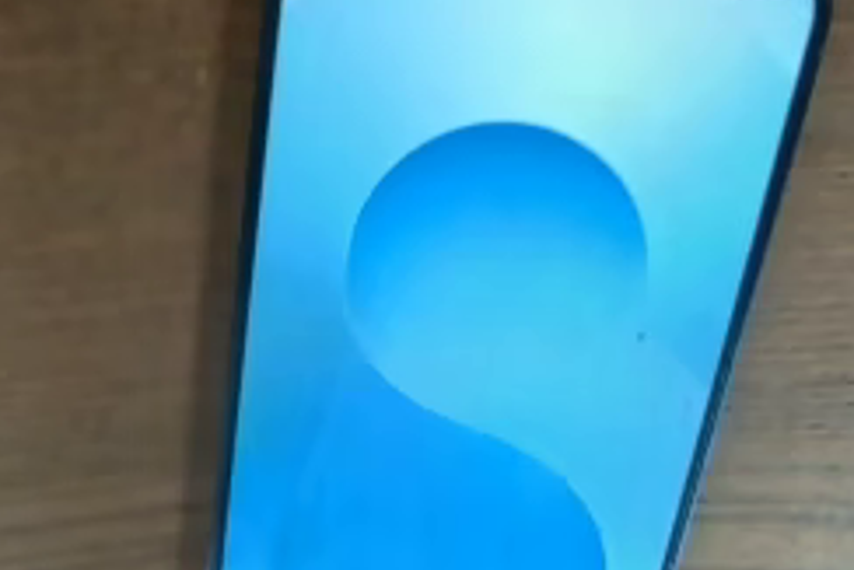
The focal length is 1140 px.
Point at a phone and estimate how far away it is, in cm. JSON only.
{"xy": [533, 78], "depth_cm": 15.6}
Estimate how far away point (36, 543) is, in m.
0.197
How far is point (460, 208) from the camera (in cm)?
16.4
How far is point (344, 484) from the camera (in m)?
0.182
